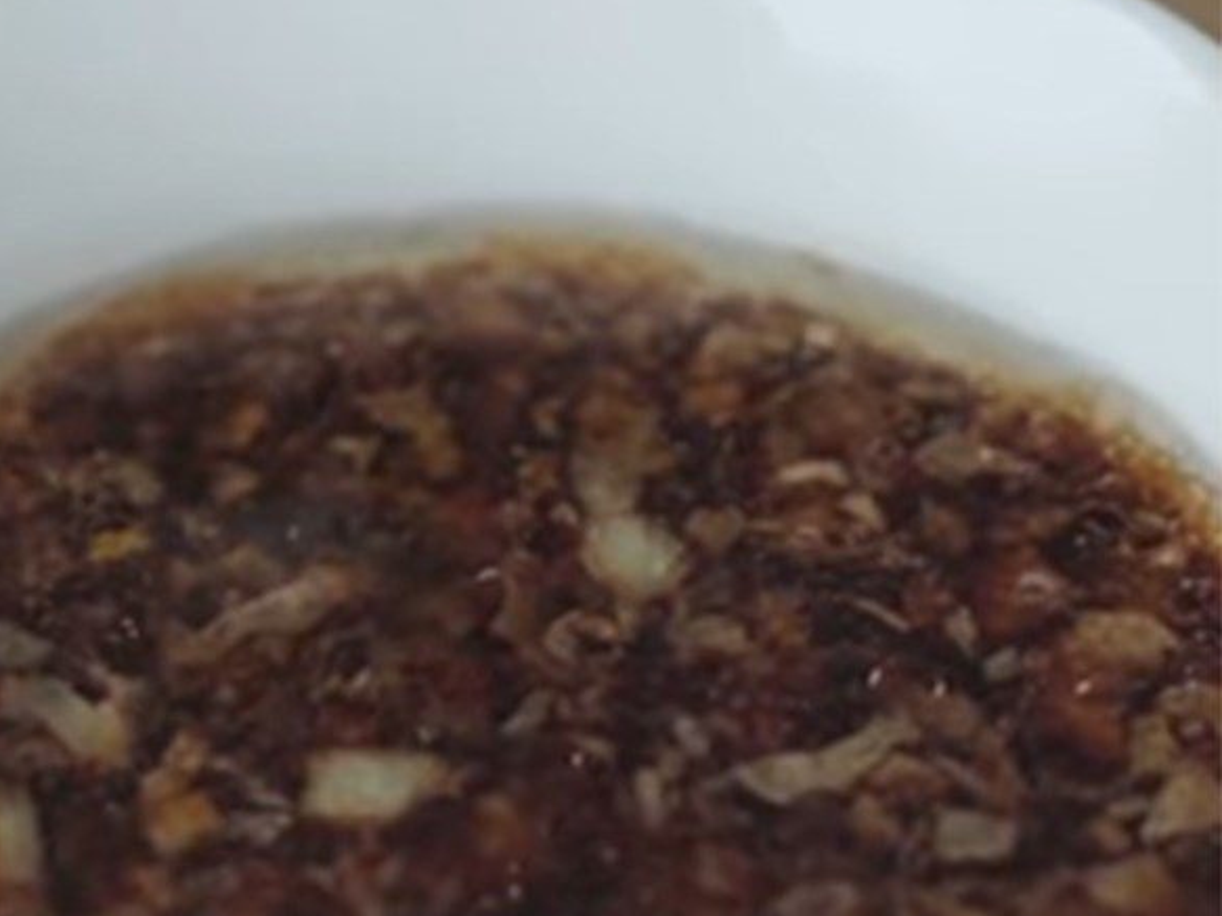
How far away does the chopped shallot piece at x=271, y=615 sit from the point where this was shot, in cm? Approximately 36.2 cm.
